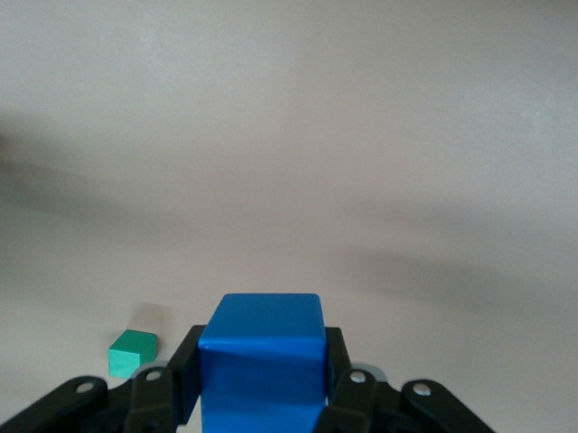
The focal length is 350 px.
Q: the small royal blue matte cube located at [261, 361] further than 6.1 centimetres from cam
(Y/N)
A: Y
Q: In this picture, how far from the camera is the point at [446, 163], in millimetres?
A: approximately 439 millimetres
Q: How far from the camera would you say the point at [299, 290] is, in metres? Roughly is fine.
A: approximately 0.50 metres
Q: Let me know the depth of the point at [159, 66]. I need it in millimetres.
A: approximately 437 millimetres
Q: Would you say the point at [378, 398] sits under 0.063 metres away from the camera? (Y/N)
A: N
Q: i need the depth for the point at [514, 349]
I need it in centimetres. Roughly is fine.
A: approximately 50 centimetres
